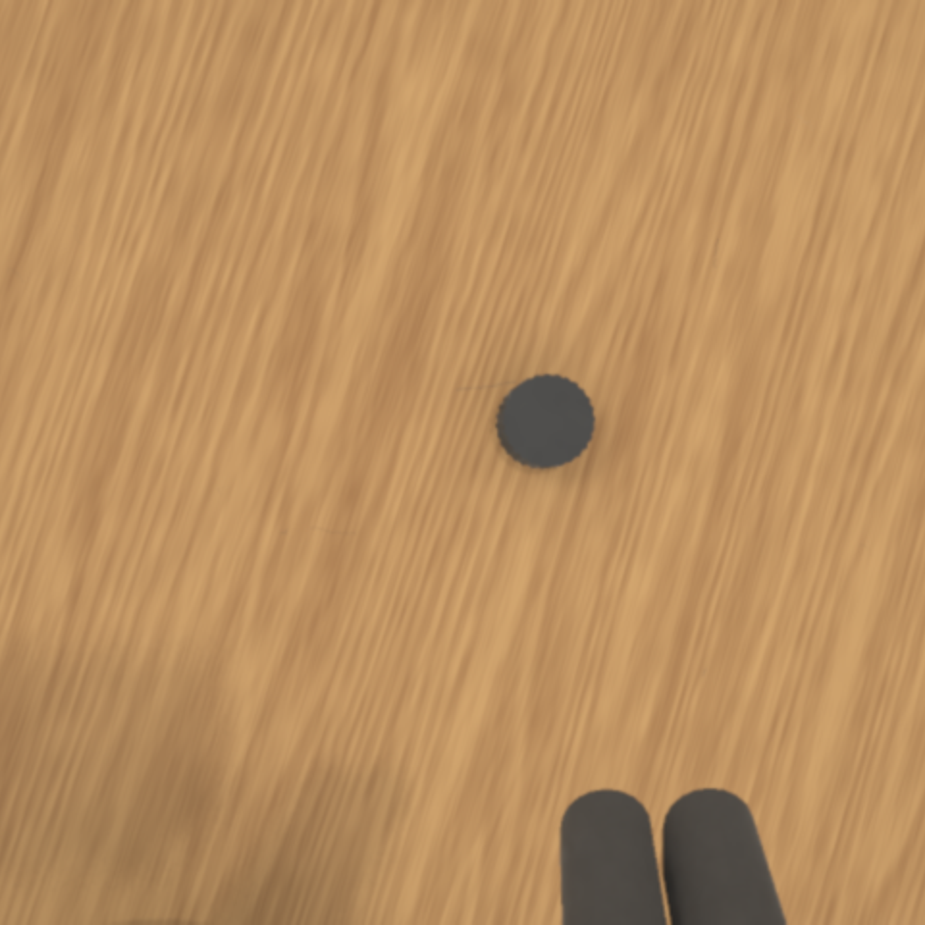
Query: fingertips—the cap at (546, 421) distance? Roughly is fine. Tell me briefly.
Result: 17 cm away.
Query: What left-right shift would put the TCP in line with the point at (284, 723)? Roughly is fine. Tell me briefly.
Result: It comes to 7 cm to the left.
Query: right shift needed to reach the point at (421, 480)?
Result: no
